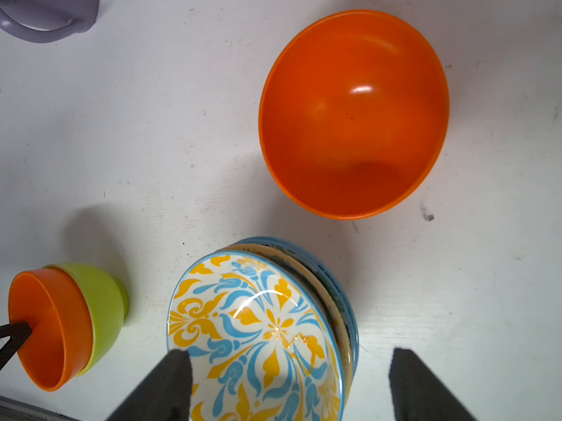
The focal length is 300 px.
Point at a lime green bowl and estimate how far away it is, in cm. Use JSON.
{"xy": [102, 288], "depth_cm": 30.6}
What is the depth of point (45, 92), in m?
0.378
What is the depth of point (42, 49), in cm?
37.4
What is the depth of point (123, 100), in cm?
32.4
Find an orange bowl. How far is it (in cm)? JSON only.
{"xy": [354, 105], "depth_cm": 21.6}
